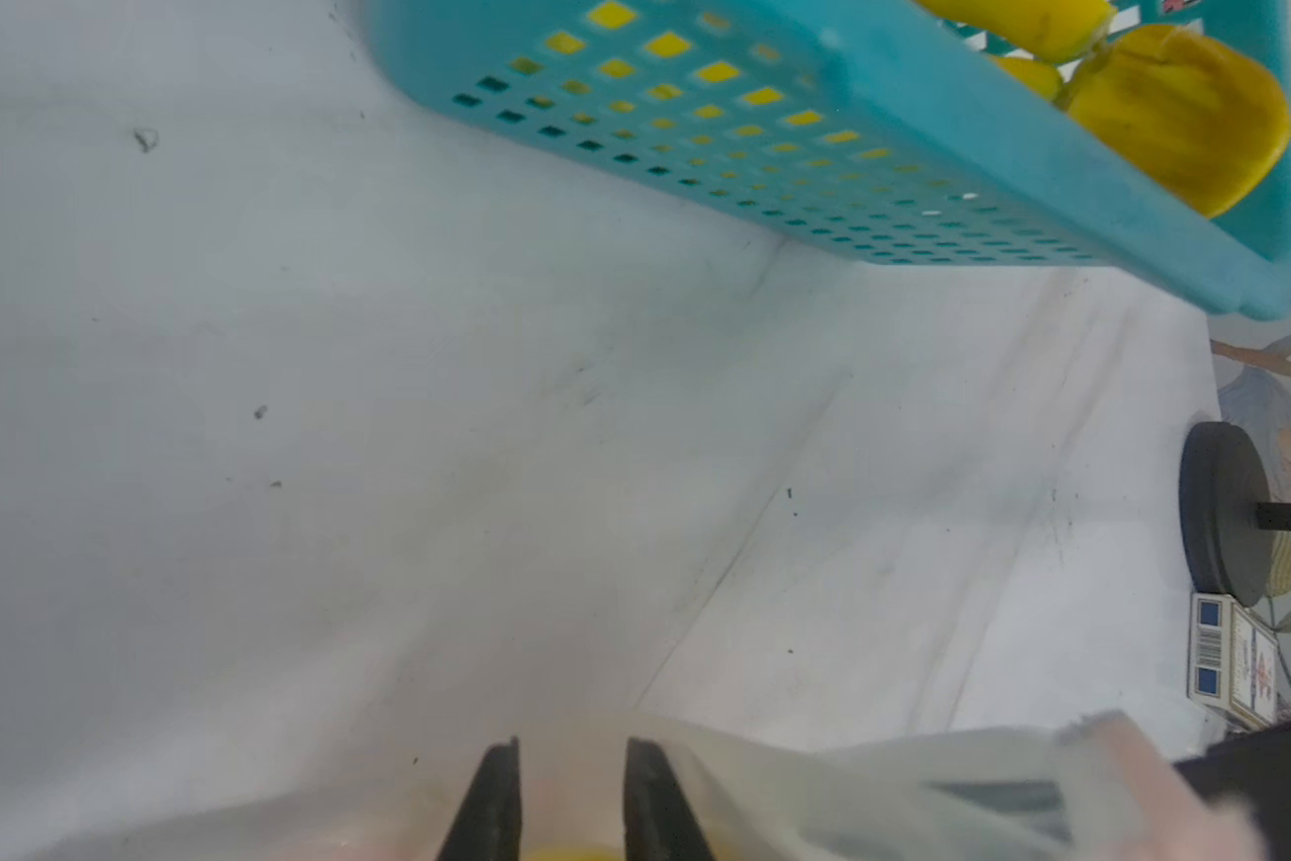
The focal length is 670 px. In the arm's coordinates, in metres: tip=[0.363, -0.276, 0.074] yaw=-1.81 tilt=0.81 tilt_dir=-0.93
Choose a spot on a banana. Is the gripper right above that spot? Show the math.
Banana: pixel (1174, 99)
Going straight down, the gripper lands at: (424, 686)
Offset right in the picture ≈ 0.129 m
Offset up in the picture ≈ 0.119 m
Picture right, in the arm's axes = (cos(yaw), sin(yaw)) = (cos(-1.81), sin(-1.81)) = (-0.237, -0.972)
Picture up, in the arm's axes = (-sin(yaw), cos(yaw)) = (0.972, -0.237)
Move = offset right × picture right + offset up × picture up = 0.129 × (-0.237, -0.972) + 0.119 × (0.972, -0.237) = (0.085, -0.154) m
Target = tip + move = (0.363, -0.276) + (0.085, -0.154) = (0.448, -0.430) m
Length of the move = √(0.085² + (-0.154)²) = 0.176 m
Lined up (within 0.02 m)? 0.176 ≥ 0.02, so no
